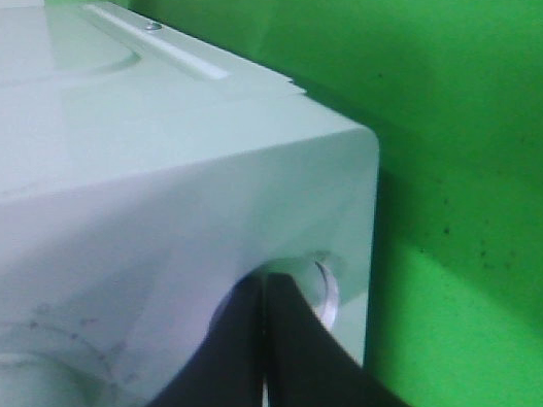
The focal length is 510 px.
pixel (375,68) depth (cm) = 14.0
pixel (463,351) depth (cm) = 13.2
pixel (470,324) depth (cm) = 12.8
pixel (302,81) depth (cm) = 16.8
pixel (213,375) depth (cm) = 7.7
